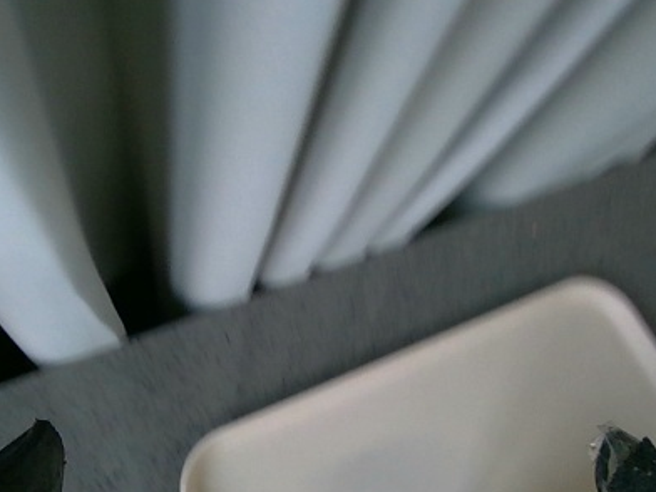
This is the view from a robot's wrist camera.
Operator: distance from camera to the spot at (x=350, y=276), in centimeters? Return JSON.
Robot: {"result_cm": 40}
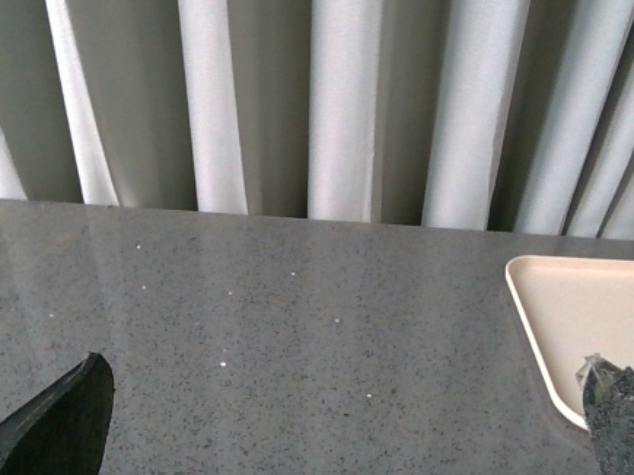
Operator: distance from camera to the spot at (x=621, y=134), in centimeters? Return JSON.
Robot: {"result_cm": 58}
